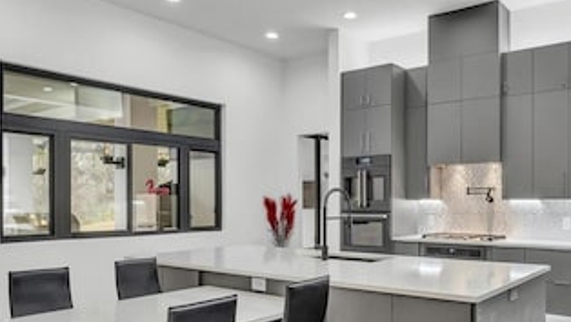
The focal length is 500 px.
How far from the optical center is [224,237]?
705 centimetres

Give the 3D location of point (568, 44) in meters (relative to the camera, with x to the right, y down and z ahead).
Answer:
(2.79, -1.16, 4.62)

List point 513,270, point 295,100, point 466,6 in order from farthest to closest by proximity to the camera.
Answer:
point 295,100, point 466,6, point 513,270

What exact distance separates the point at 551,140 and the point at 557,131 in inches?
4.1

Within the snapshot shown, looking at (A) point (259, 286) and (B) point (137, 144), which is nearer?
(A) point (259, 286)

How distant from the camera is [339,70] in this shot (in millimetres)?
6476

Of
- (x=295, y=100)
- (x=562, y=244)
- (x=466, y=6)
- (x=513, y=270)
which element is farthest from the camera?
(x=295, y=100)

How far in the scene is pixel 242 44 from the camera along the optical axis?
7309 millimetres

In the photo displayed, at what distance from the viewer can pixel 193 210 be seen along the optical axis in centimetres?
695

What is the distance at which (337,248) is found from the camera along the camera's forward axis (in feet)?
21.1

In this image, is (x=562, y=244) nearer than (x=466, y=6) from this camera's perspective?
Yes

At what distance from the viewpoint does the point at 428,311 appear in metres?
2.35

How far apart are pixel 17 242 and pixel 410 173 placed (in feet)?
13.5

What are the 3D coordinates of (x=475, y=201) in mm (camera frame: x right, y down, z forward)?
(2258, 471, 5626)

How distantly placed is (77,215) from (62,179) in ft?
1.40

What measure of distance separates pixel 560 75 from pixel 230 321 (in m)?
4.20

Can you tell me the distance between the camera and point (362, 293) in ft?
8.62

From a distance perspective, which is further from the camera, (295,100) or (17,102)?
(295,100)

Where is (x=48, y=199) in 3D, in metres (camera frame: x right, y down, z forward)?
(-2.33, 0.41, 5.60)

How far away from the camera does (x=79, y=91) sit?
587 cm

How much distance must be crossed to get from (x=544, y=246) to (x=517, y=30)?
2511 mm

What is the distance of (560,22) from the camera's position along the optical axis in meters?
5.12

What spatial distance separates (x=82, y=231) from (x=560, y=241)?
5116mm
